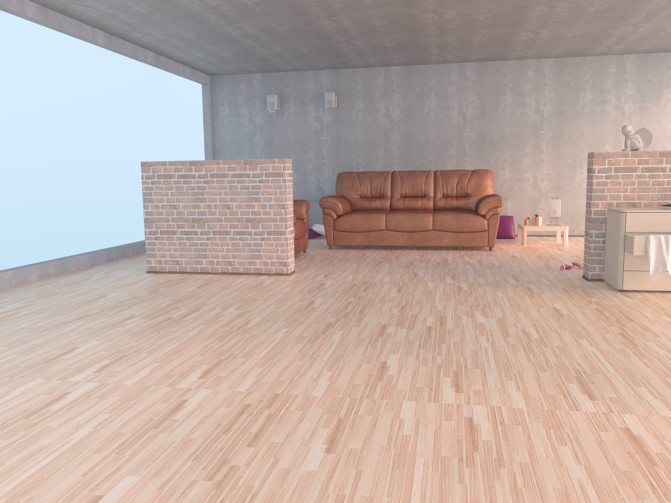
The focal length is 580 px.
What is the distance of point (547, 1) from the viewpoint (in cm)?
538

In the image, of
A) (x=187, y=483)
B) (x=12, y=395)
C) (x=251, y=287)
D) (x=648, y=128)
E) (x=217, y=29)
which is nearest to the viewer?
(x=187, y=483)

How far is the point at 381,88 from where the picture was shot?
8500 millimetres

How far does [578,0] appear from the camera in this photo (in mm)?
5373

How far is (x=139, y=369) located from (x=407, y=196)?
17.7 ft

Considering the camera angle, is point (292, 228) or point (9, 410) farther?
point (292, 228)

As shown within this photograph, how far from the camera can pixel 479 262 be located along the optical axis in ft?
19.4

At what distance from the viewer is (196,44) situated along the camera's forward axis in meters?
6.86

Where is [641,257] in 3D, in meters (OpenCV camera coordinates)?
(2.26, 0.04, 4.28)

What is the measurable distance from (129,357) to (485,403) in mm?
1743

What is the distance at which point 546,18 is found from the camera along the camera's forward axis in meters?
5.97

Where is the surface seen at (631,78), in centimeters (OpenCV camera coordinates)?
(400, -233, 785)

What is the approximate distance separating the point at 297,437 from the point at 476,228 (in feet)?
17.0

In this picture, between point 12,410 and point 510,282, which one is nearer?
point 12,410

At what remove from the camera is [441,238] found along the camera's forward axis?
688 centimetres

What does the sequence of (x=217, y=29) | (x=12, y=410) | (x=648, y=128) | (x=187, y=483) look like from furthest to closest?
(x=648, y=128) → (x=217, y=29) → (x=12, y=410) → (x=187, y=483)

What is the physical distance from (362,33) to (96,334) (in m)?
4.56

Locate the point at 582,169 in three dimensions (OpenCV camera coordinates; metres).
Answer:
(3.45, -1.15, 8.11)

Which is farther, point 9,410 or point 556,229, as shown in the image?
point 556,229

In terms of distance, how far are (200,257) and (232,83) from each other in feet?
14.4

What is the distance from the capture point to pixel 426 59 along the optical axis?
26.1 feet

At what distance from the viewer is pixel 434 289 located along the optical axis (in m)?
4.54

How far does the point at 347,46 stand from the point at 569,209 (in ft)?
12.7
